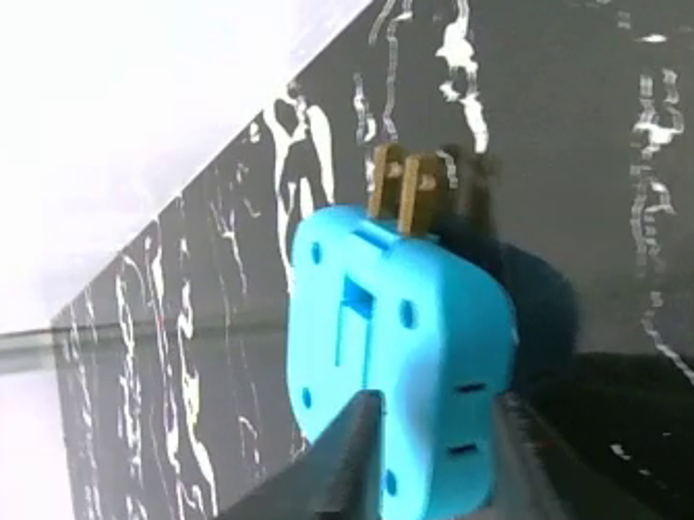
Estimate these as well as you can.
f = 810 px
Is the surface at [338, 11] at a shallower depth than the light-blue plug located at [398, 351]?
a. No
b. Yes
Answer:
a
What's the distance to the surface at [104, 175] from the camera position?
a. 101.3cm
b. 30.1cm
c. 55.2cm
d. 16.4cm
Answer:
b
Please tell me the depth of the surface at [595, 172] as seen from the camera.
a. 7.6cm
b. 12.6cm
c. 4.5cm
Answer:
b
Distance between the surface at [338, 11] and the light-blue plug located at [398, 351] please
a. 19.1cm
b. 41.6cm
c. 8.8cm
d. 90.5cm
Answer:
c
